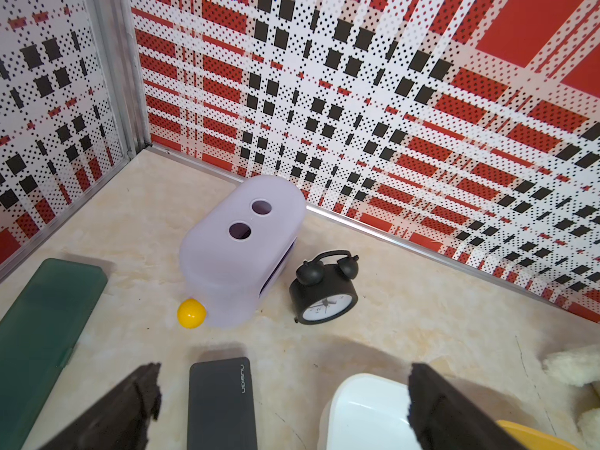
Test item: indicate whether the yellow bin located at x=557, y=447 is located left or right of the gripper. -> right
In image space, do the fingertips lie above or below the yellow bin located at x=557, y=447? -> above
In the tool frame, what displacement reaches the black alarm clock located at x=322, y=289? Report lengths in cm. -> right by 5.1; down by 12.1; forward by 19.6
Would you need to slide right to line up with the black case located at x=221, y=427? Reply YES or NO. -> NO
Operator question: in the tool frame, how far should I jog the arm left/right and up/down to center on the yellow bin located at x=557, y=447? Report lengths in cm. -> right by 31.9; down by 25.8
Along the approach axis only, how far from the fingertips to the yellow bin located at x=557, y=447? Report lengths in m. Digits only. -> 0.100
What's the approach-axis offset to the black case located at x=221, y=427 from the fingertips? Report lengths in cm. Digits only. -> 9.1
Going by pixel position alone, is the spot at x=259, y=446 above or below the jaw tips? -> below
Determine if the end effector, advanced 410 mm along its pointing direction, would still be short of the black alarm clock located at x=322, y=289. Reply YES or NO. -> NO
